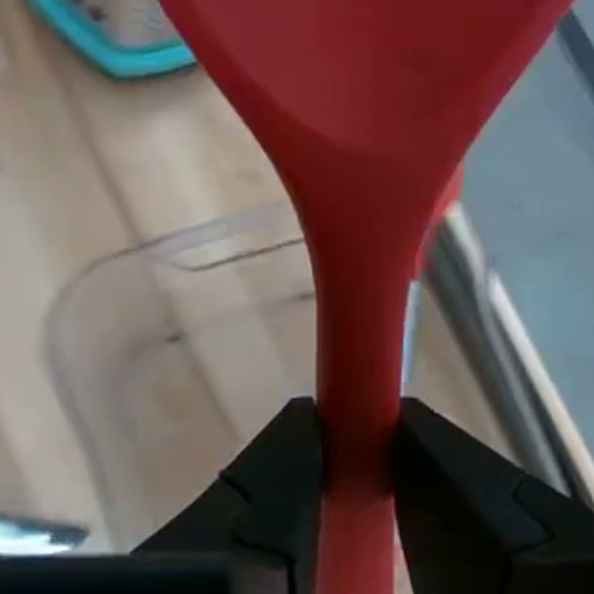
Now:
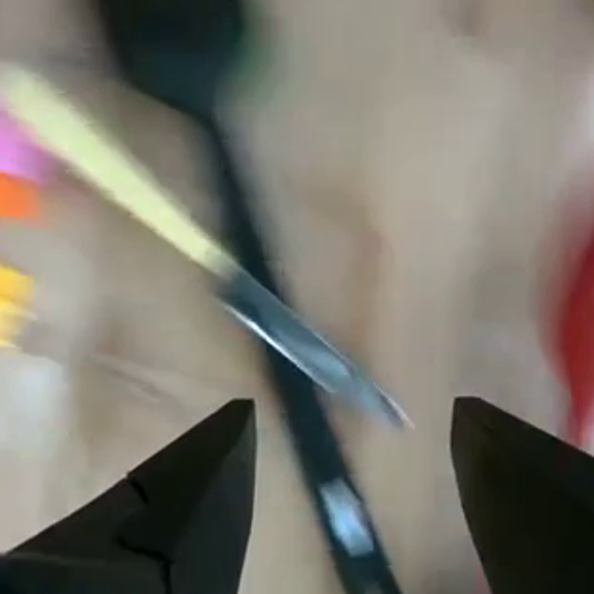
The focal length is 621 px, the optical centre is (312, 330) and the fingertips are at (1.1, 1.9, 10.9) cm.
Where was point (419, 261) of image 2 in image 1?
[18, 384]
